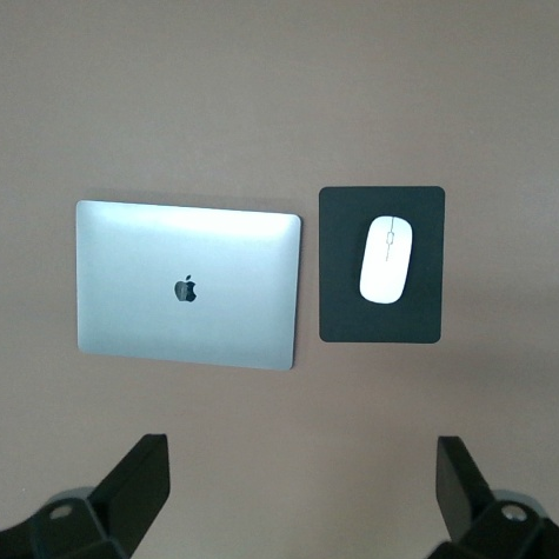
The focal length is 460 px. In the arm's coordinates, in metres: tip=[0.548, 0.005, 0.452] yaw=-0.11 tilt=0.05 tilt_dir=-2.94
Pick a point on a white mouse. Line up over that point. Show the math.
White mouse: at (391, 234)
Spot straight below the gripper: (338, 299)
Gap right in the image ~ 0.068 m
Gap up in the image ~ 0.084 m
Image right, in the arm's axes = (cos(yaw), sin(yaw)) = (cos(-0.11), sin(-0.11)) = (0.994, -0.110)
Image up, in the arm's axes = (-sin(yaw), cos(yaw)) = (0.110, 0.994)
Move = gap right * image right + gap up * image up = 0.068 * (0.994, -0.110) + 0.084 * (0.110, 0.994) = (0.077, 0.076) m
New position = tip + move = (0.548, 0.005) + (0.077, 0.076) = (0.625, 0.081) m
Length of the move = sqrt(0.077**2 + 0.076**2) = 0.108 m
Lined up already (within 0.02 m)? 0.108 >= 0.02, so no
